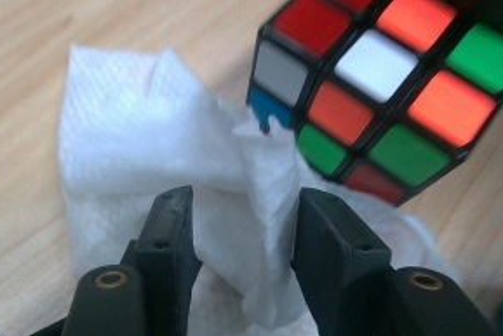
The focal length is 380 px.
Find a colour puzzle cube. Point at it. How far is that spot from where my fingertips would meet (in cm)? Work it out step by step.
Where the fingertips would meet: at (242, 232), depth: about 11.4 cm
Colour puzzle cube: at (385, 75), depth: about 8.7 cm
Ahead = object depth - fingertip depth = 8.7 - 11.4 = -2.7 cm
Right of the fingertips: about 3.1 cm
Down from the fingertips: about -3.8 cm
Total distance = sqrt(ahead^2 + right^2 + down^2) = sqrt((-2.7)^2 + 3.1^2 + (-3.8)^2) = 5.6 cm
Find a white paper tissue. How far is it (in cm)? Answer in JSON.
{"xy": [155, 138], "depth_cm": 12.2}
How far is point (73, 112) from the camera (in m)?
0.136
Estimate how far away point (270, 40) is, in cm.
9.1
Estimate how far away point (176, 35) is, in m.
0.160
